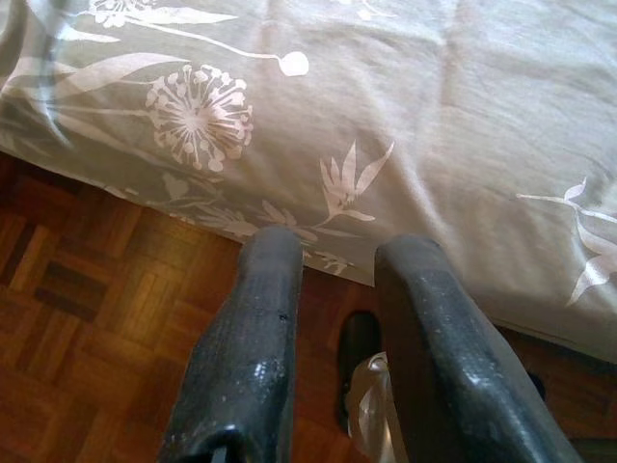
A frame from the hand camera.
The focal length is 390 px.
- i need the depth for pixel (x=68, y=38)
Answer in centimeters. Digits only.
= 29.5
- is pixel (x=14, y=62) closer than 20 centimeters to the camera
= Nope
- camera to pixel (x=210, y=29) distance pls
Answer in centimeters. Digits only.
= 28.8
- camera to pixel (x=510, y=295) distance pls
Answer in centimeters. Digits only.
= 29.0
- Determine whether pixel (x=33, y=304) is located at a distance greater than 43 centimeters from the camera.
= Yep
